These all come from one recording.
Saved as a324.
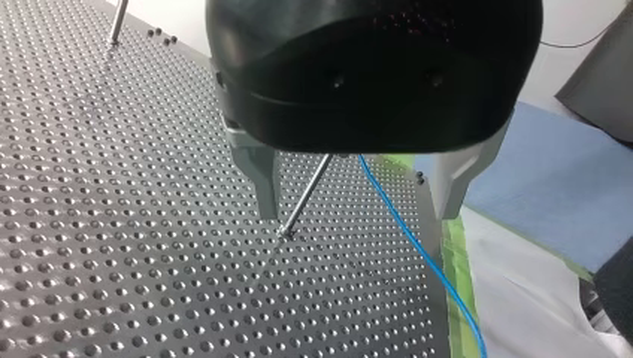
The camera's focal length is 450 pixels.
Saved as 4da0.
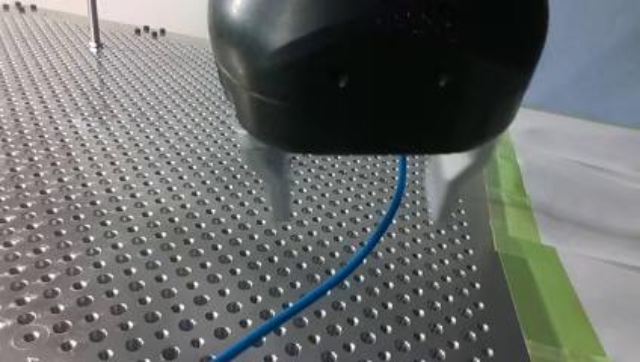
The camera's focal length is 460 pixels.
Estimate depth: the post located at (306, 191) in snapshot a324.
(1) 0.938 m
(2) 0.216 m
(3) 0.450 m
3
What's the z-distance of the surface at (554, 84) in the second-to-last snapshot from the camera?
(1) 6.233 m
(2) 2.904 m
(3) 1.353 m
3
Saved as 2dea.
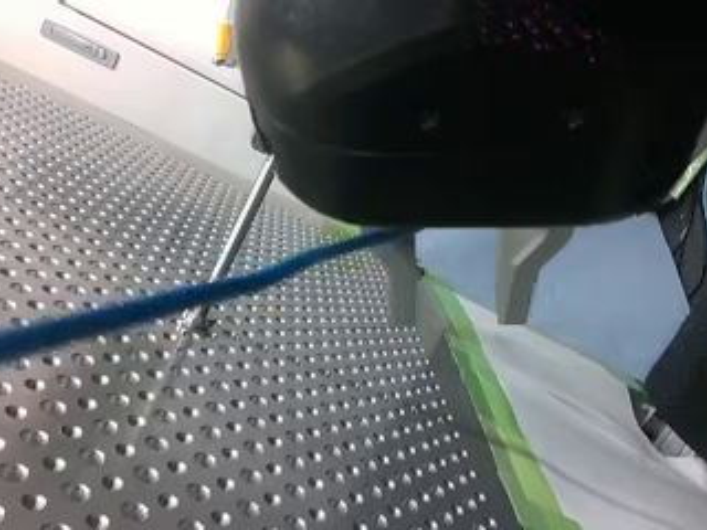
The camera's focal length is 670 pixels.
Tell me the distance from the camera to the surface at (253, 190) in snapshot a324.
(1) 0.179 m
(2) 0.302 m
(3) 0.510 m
3
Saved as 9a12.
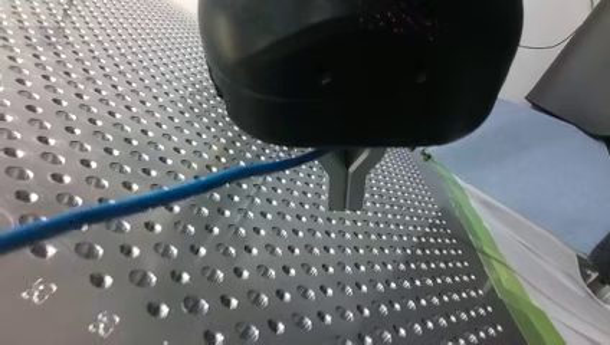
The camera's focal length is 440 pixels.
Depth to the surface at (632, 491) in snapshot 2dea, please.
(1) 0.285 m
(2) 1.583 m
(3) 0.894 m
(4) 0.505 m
4
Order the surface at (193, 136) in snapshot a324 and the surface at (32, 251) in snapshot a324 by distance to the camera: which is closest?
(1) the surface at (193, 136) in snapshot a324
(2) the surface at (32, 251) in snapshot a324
2
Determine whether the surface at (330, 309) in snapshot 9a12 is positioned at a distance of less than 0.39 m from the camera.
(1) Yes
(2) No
1
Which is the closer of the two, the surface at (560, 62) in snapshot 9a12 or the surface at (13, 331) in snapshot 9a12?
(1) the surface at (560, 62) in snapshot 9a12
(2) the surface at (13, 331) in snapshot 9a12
2
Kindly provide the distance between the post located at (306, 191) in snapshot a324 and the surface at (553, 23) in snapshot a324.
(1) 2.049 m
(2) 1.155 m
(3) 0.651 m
2
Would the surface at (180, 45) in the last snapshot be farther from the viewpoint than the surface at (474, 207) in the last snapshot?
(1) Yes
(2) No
2
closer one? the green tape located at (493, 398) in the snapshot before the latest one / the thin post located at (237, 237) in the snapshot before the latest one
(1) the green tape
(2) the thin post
2
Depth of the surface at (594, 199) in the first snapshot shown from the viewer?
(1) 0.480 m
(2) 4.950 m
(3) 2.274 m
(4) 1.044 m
4
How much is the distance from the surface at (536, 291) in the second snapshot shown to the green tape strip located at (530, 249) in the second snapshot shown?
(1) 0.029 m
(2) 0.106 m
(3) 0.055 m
3
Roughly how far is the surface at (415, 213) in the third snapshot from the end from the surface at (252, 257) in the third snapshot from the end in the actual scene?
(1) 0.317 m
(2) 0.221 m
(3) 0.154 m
3
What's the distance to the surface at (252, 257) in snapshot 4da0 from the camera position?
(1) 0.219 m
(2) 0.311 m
2
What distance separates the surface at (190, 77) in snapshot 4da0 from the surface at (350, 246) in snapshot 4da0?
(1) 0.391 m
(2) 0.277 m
1
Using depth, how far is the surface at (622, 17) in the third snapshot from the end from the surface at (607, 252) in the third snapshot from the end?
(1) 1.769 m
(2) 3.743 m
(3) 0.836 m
3
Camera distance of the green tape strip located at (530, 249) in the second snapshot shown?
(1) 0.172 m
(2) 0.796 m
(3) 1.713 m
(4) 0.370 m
4
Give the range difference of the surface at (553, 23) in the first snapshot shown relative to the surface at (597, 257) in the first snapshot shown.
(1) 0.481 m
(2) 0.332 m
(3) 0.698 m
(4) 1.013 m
2
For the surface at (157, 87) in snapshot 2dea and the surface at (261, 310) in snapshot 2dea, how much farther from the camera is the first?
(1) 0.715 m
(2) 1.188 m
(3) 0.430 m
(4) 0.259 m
1
